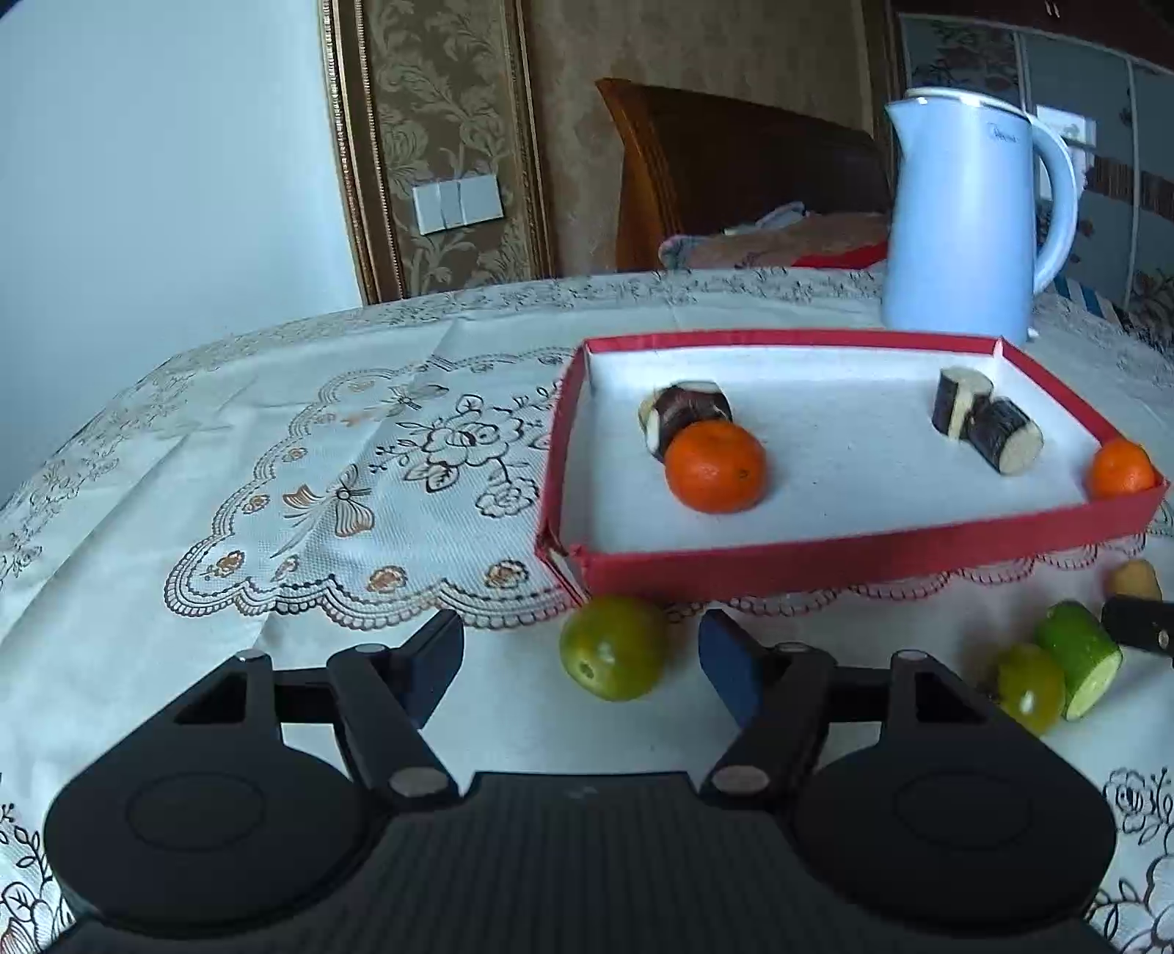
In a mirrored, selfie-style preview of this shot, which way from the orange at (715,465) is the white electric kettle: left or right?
Left
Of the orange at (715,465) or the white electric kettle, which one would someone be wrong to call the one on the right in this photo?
The orange
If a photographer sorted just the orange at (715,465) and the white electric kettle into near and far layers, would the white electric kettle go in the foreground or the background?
The background
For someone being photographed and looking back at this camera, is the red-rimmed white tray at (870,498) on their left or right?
Left
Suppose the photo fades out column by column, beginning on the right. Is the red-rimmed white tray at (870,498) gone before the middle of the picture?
Yes
